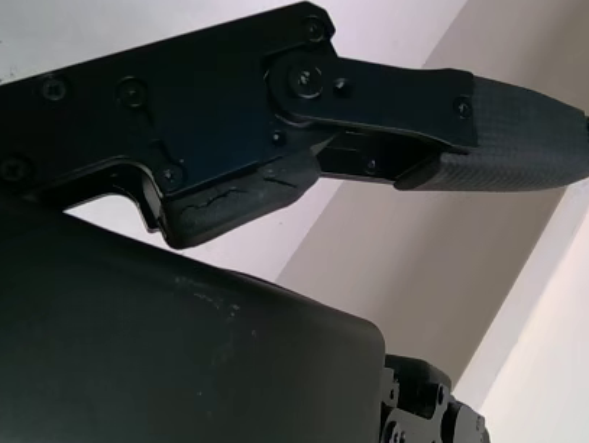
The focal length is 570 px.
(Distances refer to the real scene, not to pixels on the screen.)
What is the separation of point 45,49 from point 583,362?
819 mm

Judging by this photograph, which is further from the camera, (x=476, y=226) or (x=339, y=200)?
(x=476, y=226)

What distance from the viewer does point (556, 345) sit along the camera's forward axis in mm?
835

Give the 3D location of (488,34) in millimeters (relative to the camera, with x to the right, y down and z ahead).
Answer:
(357, -345, 1000)

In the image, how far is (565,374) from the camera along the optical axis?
0.820 m

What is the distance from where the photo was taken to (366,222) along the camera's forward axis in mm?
843

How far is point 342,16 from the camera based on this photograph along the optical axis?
50.1 centimetres

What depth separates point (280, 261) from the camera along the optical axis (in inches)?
28.25

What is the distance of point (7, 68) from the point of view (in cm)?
26.7

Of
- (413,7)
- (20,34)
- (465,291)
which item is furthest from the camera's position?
(465,291)

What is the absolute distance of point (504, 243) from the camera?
890 millimetres

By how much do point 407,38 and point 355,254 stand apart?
1.077 ft

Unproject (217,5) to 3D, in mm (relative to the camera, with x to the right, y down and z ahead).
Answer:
(-49, -138, 358)

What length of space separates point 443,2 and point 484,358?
0.452 m

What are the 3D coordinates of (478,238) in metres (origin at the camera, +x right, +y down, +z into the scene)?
(0.299, 0.027, 0.909)

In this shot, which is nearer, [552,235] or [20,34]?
[20,34]

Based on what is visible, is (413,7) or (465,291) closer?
(413,7)

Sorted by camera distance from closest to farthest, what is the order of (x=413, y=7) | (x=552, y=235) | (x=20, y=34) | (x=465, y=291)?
(x=20, y=34), (x=413, y=7), (x=552, y=235), (x=465, y=291)

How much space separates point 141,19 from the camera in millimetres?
314

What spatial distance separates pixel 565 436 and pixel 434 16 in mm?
610

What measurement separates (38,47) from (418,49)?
1.782 feet

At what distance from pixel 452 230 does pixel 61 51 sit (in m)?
0.751

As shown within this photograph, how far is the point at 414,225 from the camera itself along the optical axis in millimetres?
929
